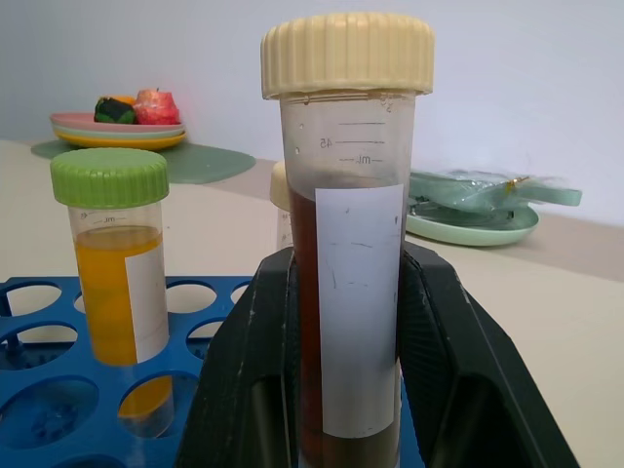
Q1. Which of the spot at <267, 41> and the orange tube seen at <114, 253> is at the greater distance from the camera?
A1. The orange tube seen at <114, 253>, by depth.

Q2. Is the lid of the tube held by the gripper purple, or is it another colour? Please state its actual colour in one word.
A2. Cream

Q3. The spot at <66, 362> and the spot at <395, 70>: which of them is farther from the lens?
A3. My answer is the spot at <66, 362>.

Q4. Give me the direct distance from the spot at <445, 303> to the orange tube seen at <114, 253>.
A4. Roughly 0.097 m.

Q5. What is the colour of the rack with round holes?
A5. Blue

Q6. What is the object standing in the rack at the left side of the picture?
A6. A capped tube of orange liquid

